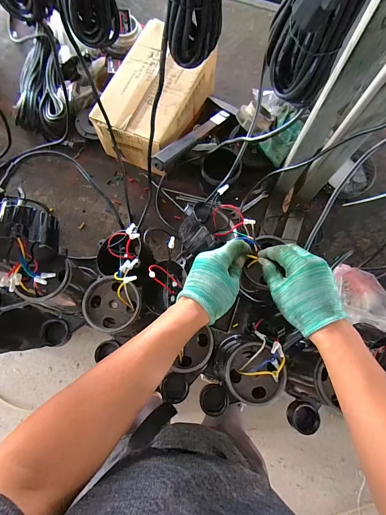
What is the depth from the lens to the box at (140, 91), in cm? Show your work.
Edge pixels: (217, 47), (140, 168)
Real size across the line of sight ≈ 35.5 cm
Apparent size = √((217 − 140)² + (168 − 47)²) = 143 px
Focal length ≈ 270 px
Distance from the camera = focal length × real size ÷ apparent size = 270 × 35.5 ÷ 143 = 67.0 cm
